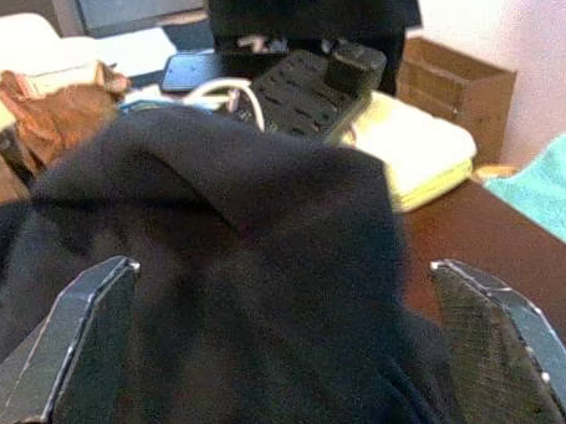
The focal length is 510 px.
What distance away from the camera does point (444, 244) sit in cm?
37.2

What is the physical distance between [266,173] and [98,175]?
0.080 m

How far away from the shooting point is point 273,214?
5.60 inches

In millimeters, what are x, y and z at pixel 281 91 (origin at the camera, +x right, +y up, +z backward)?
(-2, 106, -453)

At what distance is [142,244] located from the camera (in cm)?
17.2

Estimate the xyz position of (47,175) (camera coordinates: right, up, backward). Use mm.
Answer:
(-105, 16, -222)

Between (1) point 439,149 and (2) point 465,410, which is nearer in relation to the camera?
(2) point 465,410

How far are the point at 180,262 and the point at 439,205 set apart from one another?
298 mm

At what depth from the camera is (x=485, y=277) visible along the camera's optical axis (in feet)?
0.321

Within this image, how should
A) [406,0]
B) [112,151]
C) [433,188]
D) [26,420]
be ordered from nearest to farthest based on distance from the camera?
[26,420]
[112,151]
[433,188]
[406,0]

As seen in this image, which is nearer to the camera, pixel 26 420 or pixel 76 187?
pixel 26 420

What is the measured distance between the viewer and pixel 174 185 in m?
0.167

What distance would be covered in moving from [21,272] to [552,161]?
51.0 centimetres

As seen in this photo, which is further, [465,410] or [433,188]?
[433,188]

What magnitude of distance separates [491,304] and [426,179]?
1.092 ft

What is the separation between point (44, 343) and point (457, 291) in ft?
0.246

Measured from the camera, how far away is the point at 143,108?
18.6cm

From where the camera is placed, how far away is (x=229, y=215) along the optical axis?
14.7cm

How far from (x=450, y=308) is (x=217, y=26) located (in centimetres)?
74.6

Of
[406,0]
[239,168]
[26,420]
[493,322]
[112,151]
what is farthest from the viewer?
[406,0]

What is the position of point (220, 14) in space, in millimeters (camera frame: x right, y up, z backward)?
(-95, 297, -766)

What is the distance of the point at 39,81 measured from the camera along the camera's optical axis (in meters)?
0.421

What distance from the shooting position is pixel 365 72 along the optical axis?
45.2 cm
